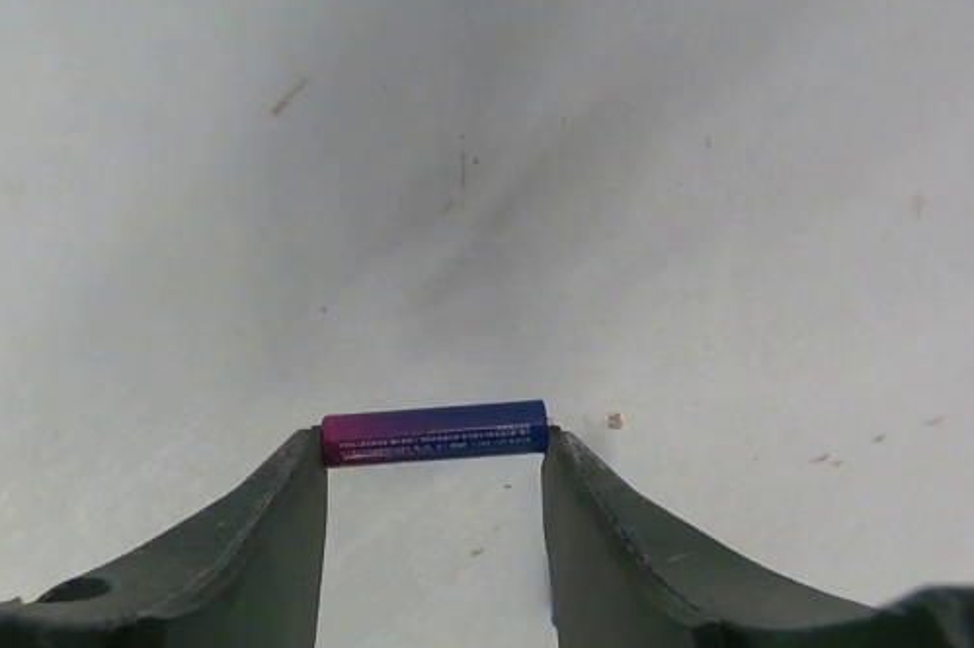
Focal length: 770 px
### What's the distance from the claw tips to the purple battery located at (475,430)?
The gap is 0.010 meters.

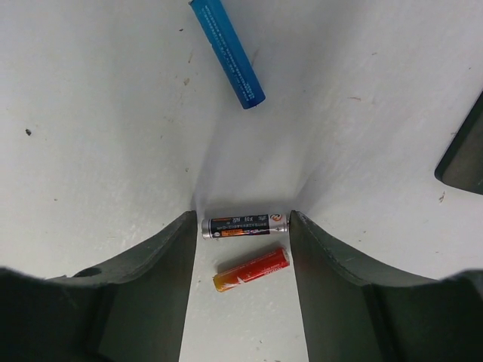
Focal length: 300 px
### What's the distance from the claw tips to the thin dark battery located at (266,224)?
The gap is 0.013 meters.

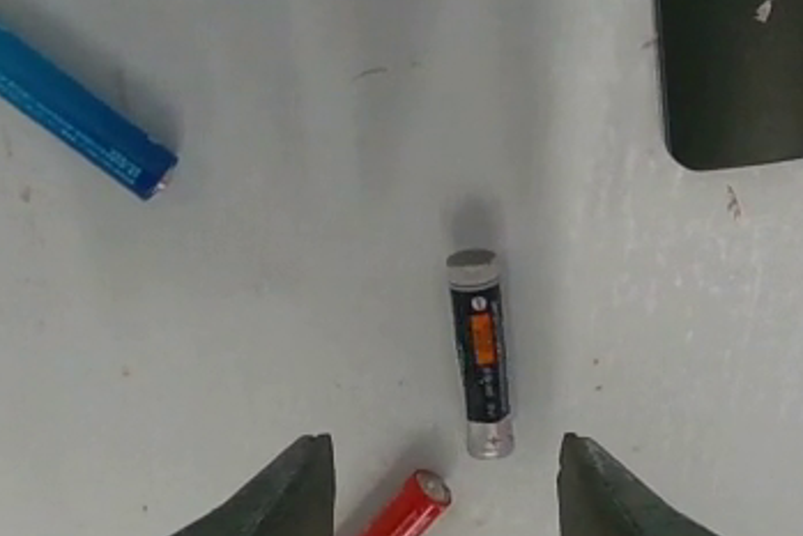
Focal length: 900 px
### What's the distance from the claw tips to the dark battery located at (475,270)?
The gap is 0.037 meters.

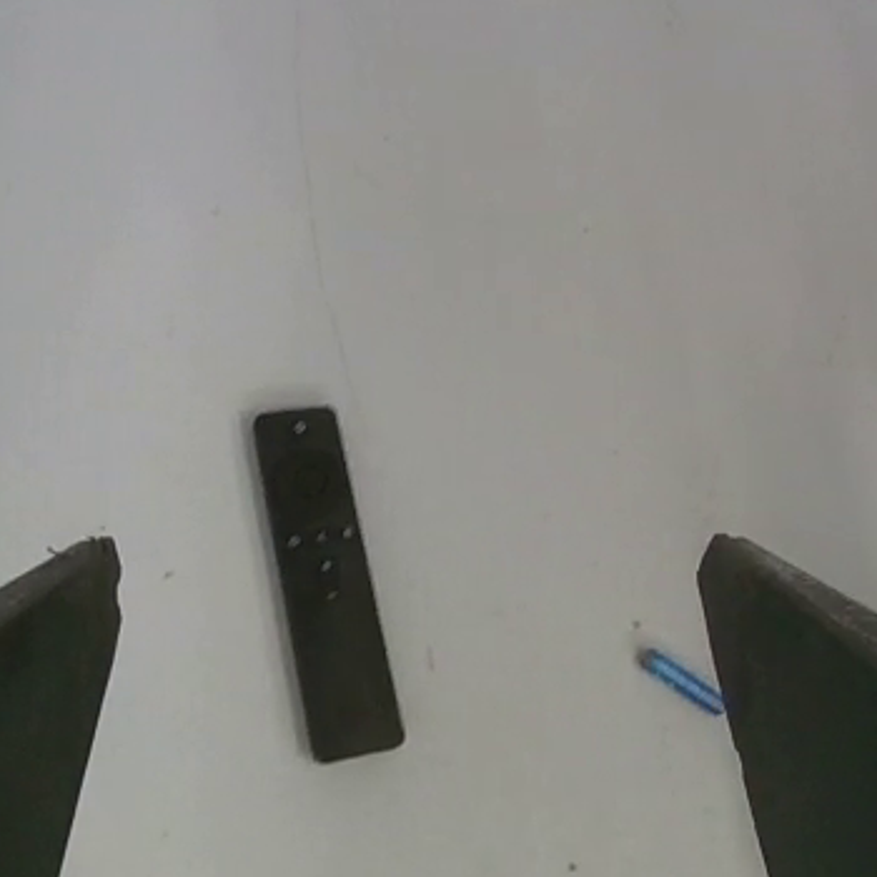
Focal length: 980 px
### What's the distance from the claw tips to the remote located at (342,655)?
The gap is 0.262 meters.

